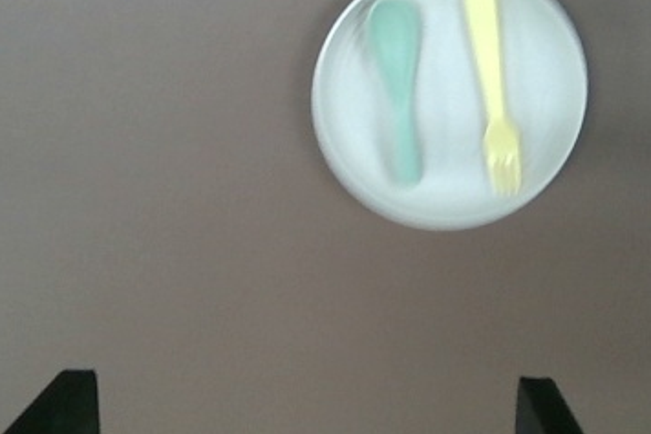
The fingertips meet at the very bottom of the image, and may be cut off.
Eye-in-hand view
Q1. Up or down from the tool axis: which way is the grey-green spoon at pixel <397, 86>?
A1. Up.

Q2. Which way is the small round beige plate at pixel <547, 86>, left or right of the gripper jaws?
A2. Right.

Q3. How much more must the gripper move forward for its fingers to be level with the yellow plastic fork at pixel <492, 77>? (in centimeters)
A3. Approximately 37.6 cm.

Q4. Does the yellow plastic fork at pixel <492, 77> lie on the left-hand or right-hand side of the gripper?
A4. Right.

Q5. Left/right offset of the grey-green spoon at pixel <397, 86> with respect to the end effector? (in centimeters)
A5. 4.3 cm to the right.

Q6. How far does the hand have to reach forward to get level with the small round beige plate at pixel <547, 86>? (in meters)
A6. Approximately 0.379 m.

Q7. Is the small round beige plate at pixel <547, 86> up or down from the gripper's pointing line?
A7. Up.

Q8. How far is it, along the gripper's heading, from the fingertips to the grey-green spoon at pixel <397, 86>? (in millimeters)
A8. Approximately 379 mm.

